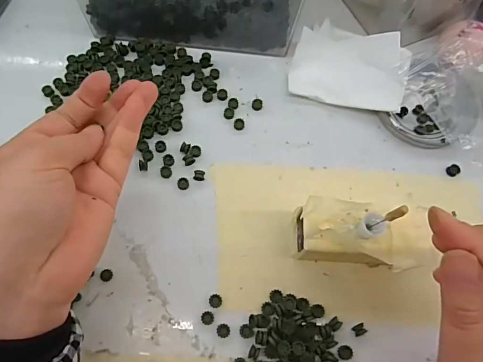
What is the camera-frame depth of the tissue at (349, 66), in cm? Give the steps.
Opposite edges: (291, 60), (406, 79)
Physical span across the line of sight ≈ 9.6 cm
Span in the image = √((406 − 291)² + (79 − 60)²) = 117 px
Focal length ≈ 380 px
Distance = focal length × physical span / span in the image = 380 × 9.6 / 117 = 31.2 cm
